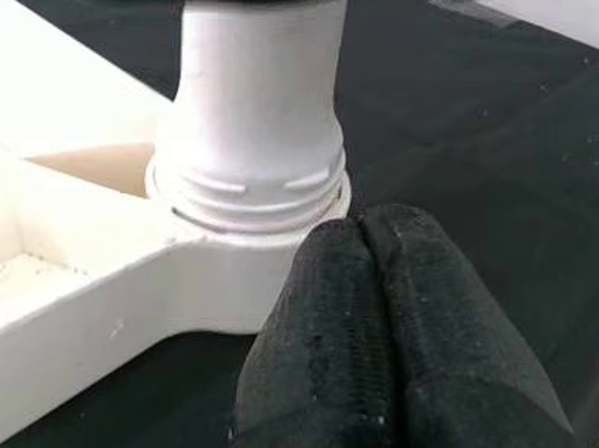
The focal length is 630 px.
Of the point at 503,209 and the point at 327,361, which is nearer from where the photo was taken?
the point at 327,361

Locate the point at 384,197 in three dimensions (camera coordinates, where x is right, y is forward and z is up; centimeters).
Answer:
(3.7, 27.0, 1.2)

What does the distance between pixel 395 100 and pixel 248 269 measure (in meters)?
0.191

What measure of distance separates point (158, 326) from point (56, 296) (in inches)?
1.63

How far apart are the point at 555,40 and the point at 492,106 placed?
136mm

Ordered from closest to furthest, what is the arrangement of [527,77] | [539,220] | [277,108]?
[277,108] → [539,220] → [527,77]

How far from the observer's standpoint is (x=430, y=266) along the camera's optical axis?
7.4cm

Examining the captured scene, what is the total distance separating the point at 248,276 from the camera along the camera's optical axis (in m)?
0.188

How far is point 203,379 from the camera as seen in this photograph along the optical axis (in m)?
0.187

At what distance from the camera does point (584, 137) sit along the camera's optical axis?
13.34 inches

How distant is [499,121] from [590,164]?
2.09 inches

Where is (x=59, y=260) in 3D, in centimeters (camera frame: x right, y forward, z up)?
(-7.5, 20.0, -1.1)

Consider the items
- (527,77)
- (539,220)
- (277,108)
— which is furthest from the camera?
(527,77)

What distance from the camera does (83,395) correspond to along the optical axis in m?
0.180

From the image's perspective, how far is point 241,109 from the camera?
0.167 meters

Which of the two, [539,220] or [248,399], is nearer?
[248,399]

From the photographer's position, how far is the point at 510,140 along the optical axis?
32.5 centimetres

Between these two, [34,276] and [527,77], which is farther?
[527,77]

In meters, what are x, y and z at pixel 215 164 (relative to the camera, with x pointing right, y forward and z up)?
(-0.023, 0.176, 0.017)

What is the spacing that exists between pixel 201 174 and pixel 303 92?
37 mm

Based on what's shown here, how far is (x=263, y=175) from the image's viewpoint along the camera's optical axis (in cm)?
17.6

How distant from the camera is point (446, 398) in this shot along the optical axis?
0.060 metres
